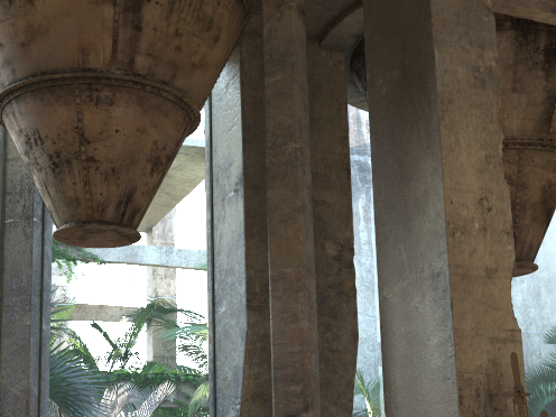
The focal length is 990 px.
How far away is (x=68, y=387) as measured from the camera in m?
40.4

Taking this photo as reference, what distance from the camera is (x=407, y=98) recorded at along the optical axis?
322 inches

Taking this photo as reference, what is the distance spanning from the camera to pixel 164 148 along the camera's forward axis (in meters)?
9.48

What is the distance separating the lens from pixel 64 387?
39775 millimetres

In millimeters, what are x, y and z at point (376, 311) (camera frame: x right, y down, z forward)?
(4991, 5226, 49696)

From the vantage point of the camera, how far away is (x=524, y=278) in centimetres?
5794

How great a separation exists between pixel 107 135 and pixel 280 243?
1.90 m

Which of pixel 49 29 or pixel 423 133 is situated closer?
pixel 423 133

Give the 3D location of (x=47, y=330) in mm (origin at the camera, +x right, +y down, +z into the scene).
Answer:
(-9054, 4809, 38858)

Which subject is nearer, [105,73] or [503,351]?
[503,351]

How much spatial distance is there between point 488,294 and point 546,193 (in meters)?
3.98

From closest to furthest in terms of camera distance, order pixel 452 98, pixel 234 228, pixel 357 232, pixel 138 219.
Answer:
1. pixel 452 98
2. pixel 138 219
3. pixel 234 228
4. pixel 357 232

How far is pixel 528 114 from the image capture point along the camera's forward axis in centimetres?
1078

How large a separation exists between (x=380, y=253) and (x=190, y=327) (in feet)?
125

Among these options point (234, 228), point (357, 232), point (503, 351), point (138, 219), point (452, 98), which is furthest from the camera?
point (357, 232)

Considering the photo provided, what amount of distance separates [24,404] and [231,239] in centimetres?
302

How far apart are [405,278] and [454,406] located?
4.05 ft

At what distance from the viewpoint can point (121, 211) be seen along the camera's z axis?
9.25 meters

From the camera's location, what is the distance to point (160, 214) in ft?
177

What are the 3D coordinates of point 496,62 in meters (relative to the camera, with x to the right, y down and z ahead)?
(1.78, -1.19, 8.10)

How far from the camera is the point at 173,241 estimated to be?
54447 millimetres

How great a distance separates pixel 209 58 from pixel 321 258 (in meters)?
2.64

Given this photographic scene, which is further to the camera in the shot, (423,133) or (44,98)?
(44,98)
